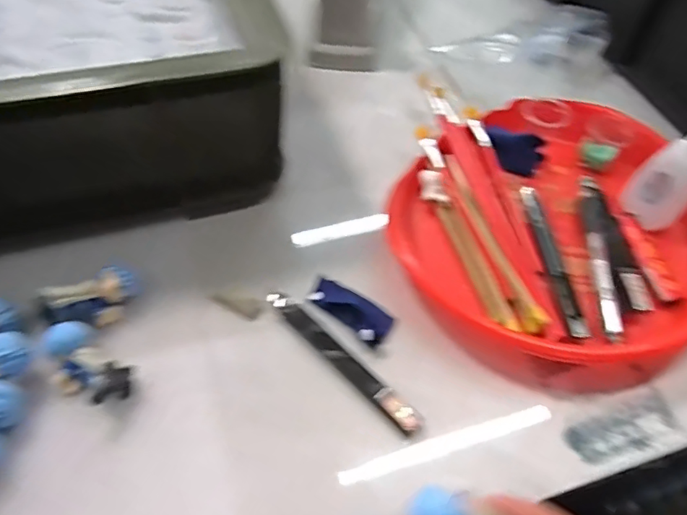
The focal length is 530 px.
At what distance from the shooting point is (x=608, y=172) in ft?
1.47

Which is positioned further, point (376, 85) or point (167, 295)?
point (376, 85)

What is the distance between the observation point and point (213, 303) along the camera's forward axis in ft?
1.24

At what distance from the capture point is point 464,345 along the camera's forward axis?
364 mm

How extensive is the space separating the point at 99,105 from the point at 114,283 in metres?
0.11

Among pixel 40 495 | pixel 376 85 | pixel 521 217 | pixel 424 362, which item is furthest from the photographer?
pixel 376 85

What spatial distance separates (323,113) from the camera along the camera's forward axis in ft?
1.60

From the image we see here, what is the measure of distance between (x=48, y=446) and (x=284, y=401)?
0.463 feet

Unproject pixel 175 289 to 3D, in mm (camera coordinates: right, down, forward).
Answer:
(-119, 24, 381)

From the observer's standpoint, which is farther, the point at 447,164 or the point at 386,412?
the point at 447,164

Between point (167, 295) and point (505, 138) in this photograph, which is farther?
point (505, 138)

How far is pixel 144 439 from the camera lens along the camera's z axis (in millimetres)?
315

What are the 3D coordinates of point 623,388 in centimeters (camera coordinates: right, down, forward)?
(18.8, 8.8, 34.6)

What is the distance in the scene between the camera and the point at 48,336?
1.080 feet

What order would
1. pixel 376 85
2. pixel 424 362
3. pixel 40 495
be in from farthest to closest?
pixel 376 85, pixel 424 362, pixel 40 495

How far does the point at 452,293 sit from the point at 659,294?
0.490 feet

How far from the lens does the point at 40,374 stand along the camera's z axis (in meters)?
0.33

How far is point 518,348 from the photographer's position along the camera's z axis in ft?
1.18

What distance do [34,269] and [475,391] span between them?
0.33 m

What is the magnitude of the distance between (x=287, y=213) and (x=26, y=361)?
0.680 ft

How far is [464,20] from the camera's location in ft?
2.15

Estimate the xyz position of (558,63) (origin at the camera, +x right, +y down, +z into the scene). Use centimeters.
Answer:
(21.2, -18.8, 54.2)

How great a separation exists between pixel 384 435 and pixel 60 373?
0.674 feet
